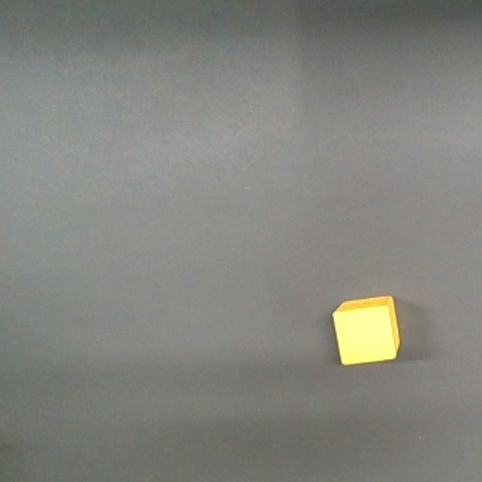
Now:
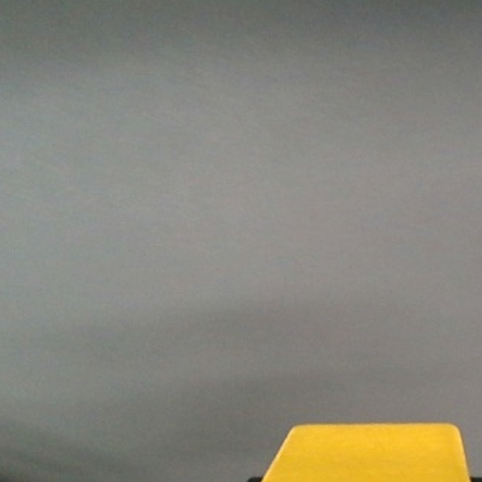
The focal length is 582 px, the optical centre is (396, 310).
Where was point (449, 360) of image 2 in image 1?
[178, 297]
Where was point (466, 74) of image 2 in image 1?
[188, 90]
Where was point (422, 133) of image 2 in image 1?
[159, 129]
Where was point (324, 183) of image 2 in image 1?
[90, 159]
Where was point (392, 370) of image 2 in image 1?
[137, 303]
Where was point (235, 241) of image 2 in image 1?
[26, 196]
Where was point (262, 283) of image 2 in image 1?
[45, 229]
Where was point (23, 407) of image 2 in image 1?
out of view
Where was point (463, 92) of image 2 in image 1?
[186, 102]
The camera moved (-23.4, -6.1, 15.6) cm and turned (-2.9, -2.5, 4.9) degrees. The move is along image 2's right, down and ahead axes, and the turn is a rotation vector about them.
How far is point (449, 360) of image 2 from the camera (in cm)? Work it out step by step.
Match in image 1: (178, 297)
Lens distortion: small
Without the rotation = (178, 297) rotated by (2.9, 2.5, -4.9) degrees = (205, 285)
Shift in x = 205 - 449 = -244 px
Pixels from centre = 205 - 396 = -191 px
Depth = (focal length * move right - pixels from centre * move ahead) / shift = (582 * (-23.4) - (-191) * 15.6) / (-244) = (-13618.8 - (-2979.6)) / (-244) = -10639.2 / (-244) = 43.6 cm
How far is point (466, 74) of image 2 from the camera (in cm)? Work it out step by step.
Match in image 1: (188, 90)
Lens distortion: small
Without the rotation = (188, 90) rotated by (2.9, 2.5, -4.9) degrees = (193, 77)
Shift in x = 193 - 466 = -273 px
Pixels from centre = 193 - 396 = -203 px
Depth = (focal length * move right - pixels from centre * move ahead) / shift = (582 * (-23.4) - (-203) * 15.6) / (-273) = (-13618.8 - (-3166.8)) / (-273) = -10452 / (-273) = 38.3 cm
